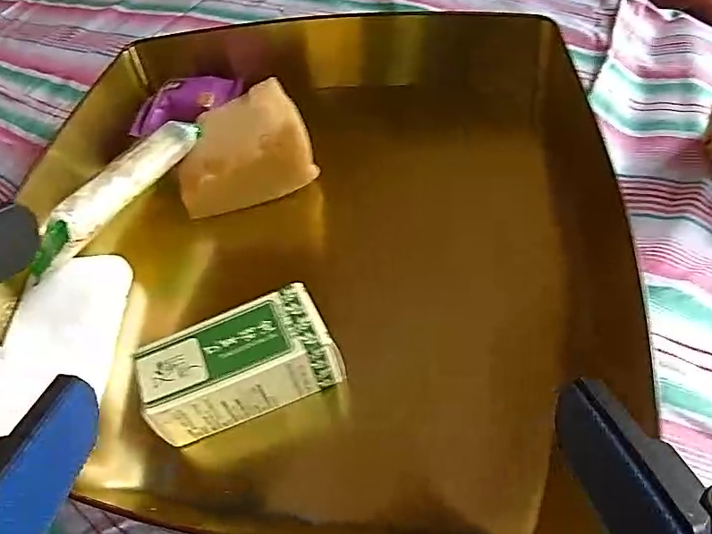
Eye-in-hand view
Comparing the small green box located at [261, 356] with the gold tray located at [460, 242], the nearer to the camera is the small green box.
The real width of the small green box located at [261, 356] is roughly 3.9 centimeters.
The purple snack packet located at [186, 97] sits 31.4 centimeters from the camera.
